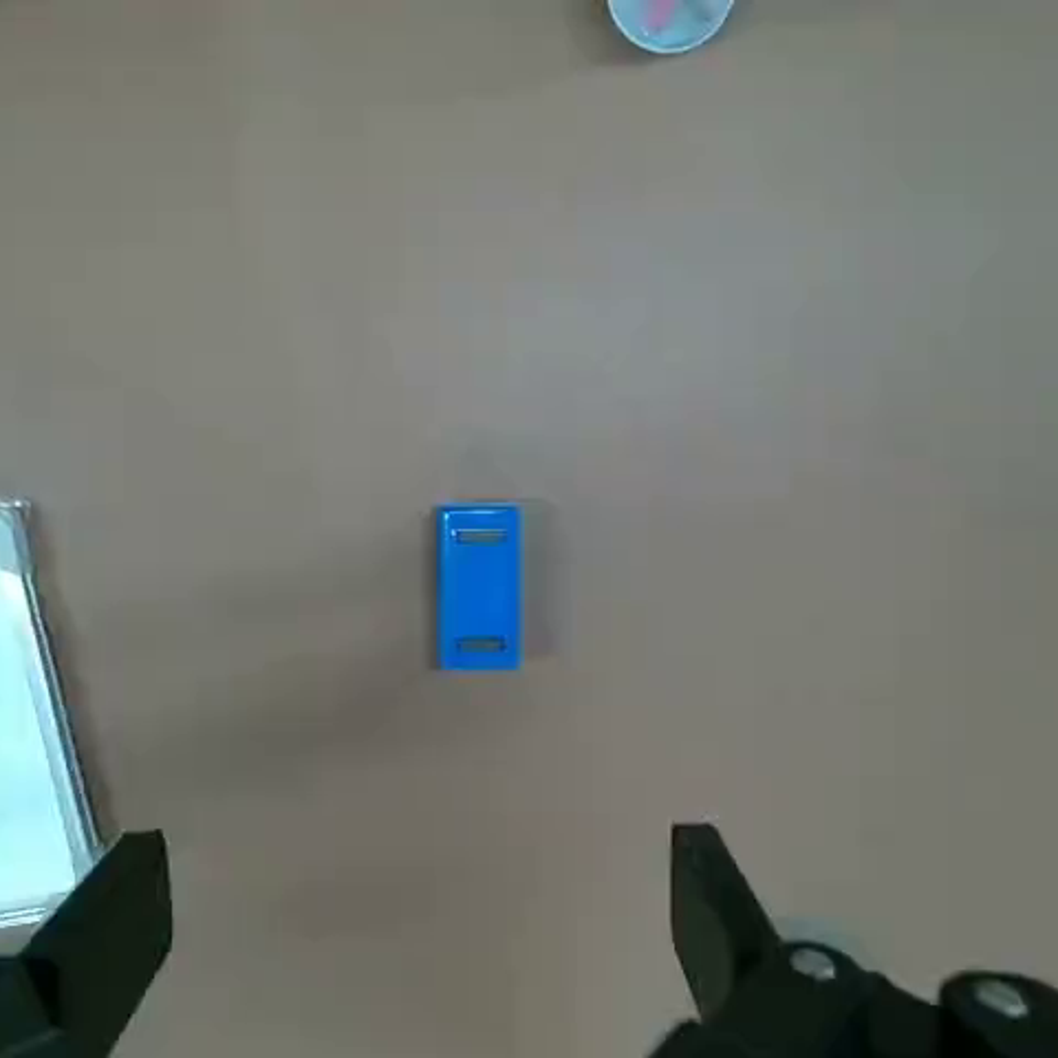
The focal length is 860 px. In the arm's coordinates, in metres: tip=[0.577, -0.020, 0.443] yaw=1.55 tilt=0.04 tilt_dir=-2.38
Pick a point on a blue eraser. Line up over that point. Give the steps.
Blue eraser: pixel (479, 534)
Spot straight below the gripper: (479, 561)
Error right in the image ~ 0.000 m
Error up in the image ~ 0.018 m
Image right, in the arm's axes = (cos(yaw), sin(yaw)) = (cos(1.55), sin(1.55)) = (0.021, 1.000)
Image up, in the arm's axes = (-sin(yaw), cos(yaw)) = (-1.000, 0.021)
Move = error right * image right + error up * image up = 0.000 * (0.021, 1.000) + 0.018 * (-1.000, 0.021) = (-0.018, 0.000) m
New position = tip + move = (0.577, -0.020) + (-0.018, 0.000) = (0.559, -0.020) m
Distance to move = sqrt((-0.018)**2 + 0.000**2) = 0.018 m
Lined up already (within 0.02 m)? 0.018 < 0.02, so yes
